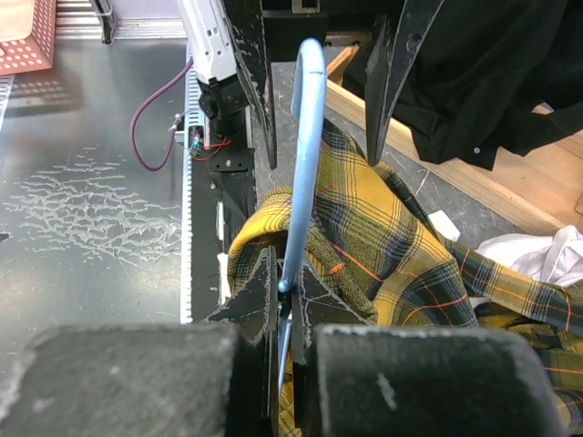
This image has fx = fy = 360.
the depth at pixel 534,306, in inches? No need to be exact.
17 in
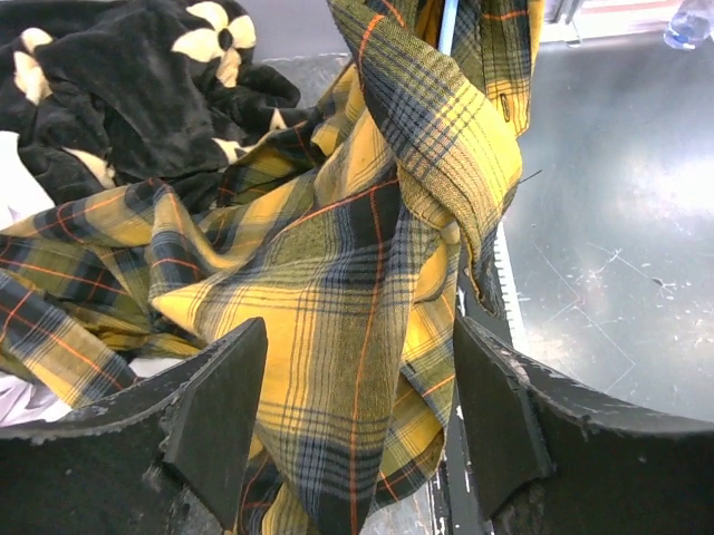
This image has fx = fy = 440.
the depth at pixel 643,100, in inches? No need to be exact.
25 in
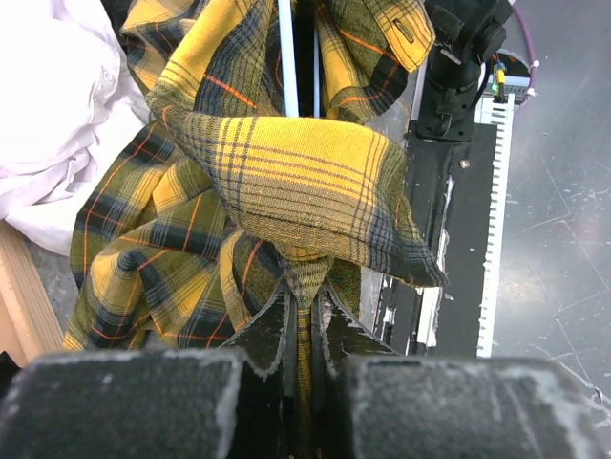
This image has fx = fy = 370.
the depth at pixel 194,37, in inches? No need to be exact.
5 in
